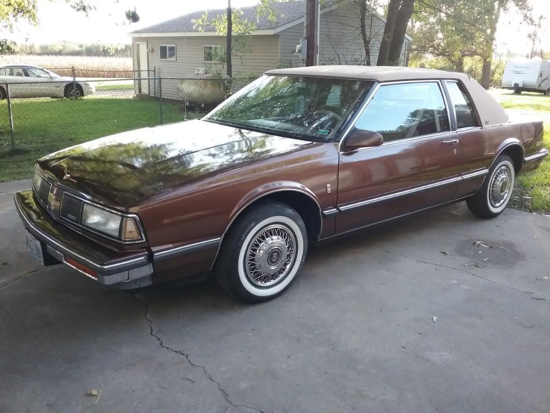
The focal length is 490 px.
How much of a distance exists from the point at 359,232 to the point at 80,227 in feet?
7.46

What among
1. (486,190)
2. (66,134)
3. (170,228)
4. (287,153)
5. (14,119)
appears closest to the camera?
(170,228)

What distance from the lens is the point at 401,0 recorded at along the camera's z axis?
13289 mm

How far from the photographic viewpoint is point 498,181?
554 centimetres

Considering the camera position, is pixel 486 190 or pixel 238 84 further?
pixel 238 84

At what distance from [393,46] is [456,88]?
9382 mm

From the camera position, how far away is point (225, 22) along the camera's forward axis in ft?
54.9

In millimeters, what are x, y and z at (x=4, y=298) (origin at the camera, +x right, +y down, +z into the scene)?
(-1966, 670, 3537)

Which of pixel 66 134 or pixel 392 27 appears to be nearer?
pixel 66 134

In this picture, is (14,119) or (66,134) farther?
(14,119)

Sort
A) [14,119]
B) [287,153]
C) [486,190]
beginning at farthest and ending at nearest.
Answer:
[14,119]
[486,190]
[287,153]

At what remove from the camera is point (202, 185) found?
3.08 metres

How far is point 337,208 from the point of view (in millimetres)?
3852

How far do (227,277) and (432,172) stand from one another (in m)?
2.33

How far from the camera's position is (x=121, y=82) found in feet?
94.3

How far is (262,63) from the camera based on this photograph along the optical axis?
18.1m

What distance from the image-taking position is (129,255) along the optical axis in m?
2.86

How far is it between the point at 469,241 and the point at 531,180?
9.98ft

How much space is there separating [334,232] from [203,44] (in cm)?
1780

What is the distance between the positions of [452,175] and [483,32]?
12.3m

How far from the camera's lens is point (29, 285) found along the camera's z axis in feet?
12.3

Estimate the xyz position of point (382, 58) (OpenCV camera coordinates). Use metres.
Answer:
(2.92, -4.02, 13.22)

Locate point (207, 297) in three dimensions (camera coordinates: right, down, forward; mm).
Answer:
(-508, 681, 3662)
